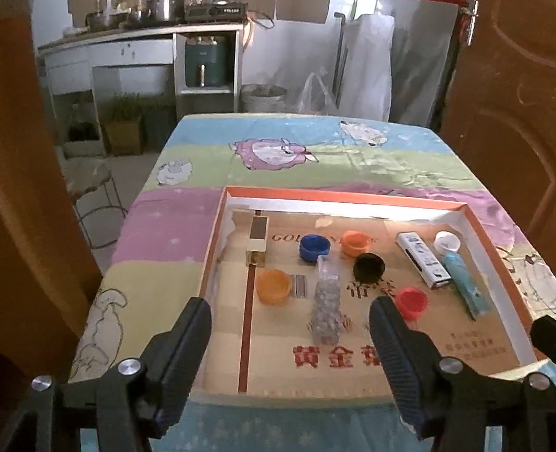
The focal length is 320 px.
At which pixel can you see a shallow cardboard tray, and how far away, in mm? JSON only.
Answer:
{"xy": [337, 198], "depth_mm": 357}

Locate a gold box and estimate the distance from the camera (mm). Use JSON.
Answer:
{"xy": [258, 236], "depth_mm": 304}

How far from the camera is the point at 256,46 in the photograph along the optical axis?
1.82m

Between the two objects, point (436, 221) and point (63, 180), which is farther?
point (436, 221)

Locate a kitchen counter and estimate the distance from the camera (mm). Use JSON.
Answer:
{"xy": [140, 38], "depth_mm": 1319}

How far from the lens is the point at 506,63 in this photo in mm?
648

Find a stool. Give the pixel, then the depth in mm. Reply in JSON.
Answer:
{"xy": [88, 179], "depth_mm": 1078}

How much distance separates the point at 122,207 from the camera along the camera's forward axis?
1.35 m

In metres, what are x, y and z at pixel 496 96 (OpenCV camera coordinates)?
(0.639, -0.379, 0.722)

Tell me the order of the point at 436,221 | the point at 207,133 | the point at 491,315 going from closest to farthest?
the point at 491,315 → the point at 436,221 → the point at 207,133

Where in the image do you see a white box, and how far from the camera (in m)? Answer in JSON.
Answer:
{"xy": [421, 259], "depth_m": 0.299}

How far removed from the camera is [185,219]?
1.154 feet

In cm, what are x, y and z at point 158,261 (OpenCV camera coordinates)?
(-11.9, 3.5, 30.1)

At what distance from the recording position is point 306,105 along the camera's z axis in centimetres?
129.6

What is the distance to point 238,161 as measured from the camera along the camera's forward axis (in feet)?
1.52

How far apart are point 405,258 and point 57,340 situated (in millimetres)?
340

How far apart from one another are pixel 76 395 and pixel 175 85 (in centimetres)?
174.8

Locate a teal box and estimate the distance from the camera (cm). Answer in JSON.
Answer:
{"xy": [466, 285], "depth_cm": 27.6}

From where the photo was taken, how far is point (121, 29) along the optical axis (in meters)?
1.27

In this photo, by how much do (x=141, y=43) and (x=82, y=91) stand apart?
48.3 centimetres

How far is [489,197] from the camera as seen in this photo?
1.438 feet

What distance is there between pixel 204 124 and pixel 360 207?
1.181 feet

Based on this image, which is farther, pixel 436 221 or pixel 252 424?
pixel 436 221
